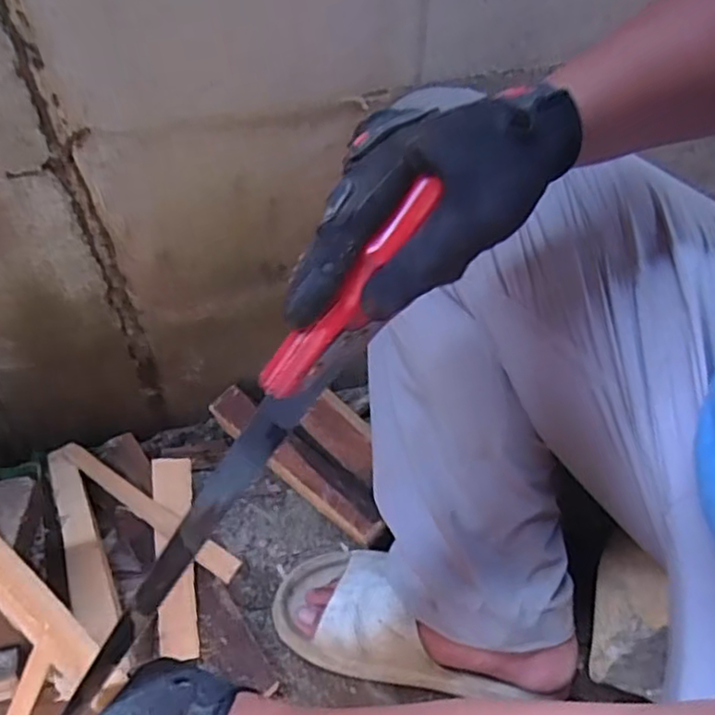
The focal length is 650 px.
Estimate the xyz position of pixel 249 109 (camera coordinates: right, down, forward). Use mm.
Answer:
(-90, -208, 547)

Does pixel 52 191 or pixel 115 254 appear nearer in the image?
pixel 52 191

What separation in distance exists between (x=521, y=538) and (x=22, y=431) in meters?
0.566

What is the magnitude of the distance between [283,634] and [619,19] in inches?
25.61

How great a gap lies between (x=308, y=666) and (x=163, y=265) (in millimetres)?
423

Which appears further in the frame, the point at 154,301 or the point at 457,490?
the point at 154,301

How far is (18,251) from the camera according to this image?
1.912 feet

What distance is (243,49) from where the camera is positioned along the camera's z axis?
50.9 cm

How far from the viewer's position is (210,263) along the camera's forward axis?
2.144 feet

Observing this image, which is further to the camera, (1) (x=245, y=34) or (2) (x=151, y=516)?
(2) (x=151, y=516)

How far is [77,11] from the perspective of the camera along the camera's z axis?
46.5 cm

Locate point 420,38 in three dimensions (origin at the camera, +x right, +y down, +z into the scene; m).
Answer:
(0.052, -0.261, 0.535)

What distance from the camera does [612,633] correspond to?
56.9cm

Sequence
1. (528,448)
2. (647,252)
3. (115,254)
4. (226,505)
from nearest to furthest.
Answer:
(647,252) → (528,448) → (115,254) → (226,505)

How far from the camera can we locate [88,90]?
510 millimetres

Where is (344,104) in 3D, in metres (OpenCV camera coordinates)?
(-0.012, -0.217, 0.562)

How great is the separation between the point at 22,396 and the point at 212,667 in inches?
13.93

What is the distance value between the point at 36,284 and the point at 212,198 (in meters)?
0.184

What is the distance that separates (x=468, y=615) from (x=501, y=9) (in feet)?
1.656

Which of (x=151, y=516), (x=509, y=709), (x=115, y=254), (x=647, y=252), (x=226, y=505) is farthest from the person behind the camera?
(x=226, y=505)

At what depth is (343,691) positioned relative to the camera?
639 millimetres

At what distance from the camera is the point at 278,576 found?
2.317 feet

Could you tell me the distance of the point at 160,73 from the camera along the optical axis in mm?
518
